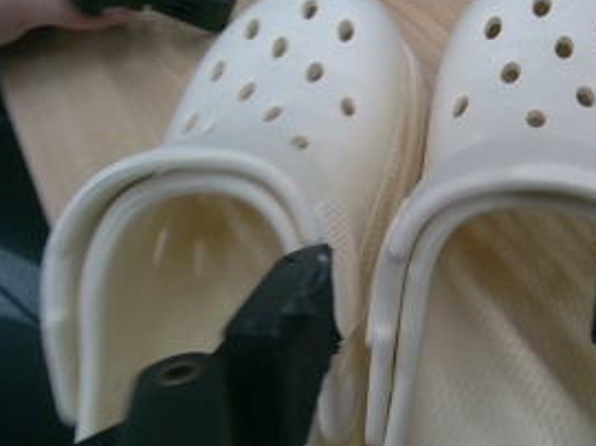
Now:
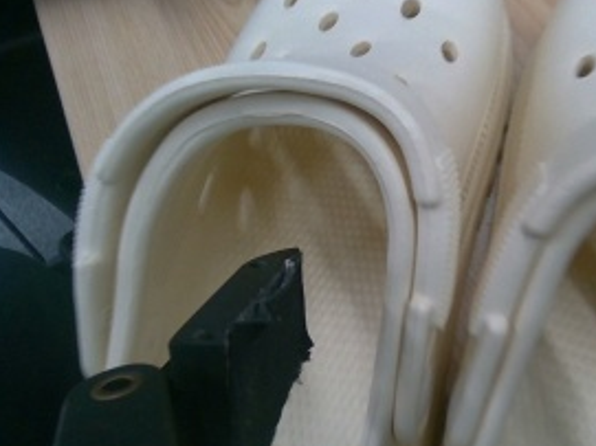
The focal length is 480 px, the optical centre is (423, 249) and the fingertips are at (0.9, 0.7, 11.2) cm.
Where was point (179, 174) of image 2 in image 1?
[122, 240]
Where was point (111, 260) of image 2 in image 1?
[73, 318]
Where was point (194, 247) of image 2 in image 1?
[153, 296]
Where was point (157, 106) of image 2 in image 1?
[92, 191]
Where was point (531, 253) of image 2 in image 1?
[399, 273]
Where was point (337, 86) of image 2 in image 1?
[228, 162]
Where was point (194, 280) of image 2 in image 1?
[156, 325]
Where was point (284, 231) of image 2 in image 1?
[234, 273]
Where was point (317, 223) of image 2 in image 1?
[262, 262]
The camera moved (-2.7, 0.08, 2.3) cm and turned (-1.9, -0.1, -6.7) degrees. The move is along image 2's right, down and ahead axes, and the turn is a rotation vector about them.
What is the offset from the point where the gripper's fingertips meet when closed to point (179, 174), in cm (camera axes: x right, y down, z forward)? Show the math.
In image 1: (122, 240)
Lens distortion: small
Corrected for the turn = (122, 240) rotated by (1.9, 0.1, 6.7) degrees = (126, 189)
Disparity in x = 126 - 179 = -53 px
Pixels from centre = 126 - 423 = -297 px
Depth = (focal length * move right - pixels from centre * move ahead) / disparity = (480 * (-2.7) - (-297) * 2.3) / (-53) = (-1296 - (-683.1)) / (-53) = -612.9 / (-53) = 11.6 cm
Right of the camera = (x - centre x) * depth / focal length = (179 - 423) * 11.6 / 480 = -5.9 cm
Down from the camera = (y - centre y) * depth / focal length = (174 - 249) * 11.6 / 480 = -1.8 cm
Offset = (right, down, depth) - fingertips = (-5.9, -1.8, 11.6) - (0.9, 0.7, 11.2) = (-6.8, -2.5, 0.4) cm
Would the fingertips close on that exact spot? no
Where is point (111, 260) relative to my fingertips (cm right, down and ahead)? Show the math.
In image 1: (73, 318)
Lens distortion: small
Corrected for the turn = (73, 318) rotated by (1.9, 0.1, 6.7) degrees = (71, 261)
Disparity in x = 71 - 111 = -40 px
Pixels from centre = 71 - 423 = -352 px
Depth = (focal length * move right - pixels from centre * move ahead) / disparity = (480 * (-2.7) - (-352) * 2.3) / (-40) = (-1296 - (-809.6)) / (-40) = -486.4 / (-40) = 12.2 cm
Right of the camera = (x - centre x) * depth / focal length = (111 - 423) * 12.2 / 480 = -7.9 cm
Down from the camera = (y - centre y) * depth / focal length = (260 - 249) * 12.2 / 480 = 0.3 cm
Offset = (right, down, depth) - fingertips = (-7.9, 0.3, 12.2) - (0.9, 0.7, 11.2) = (-8.8, -0.4, 1.0) cm
Would the fingertips close on that exact spot? no
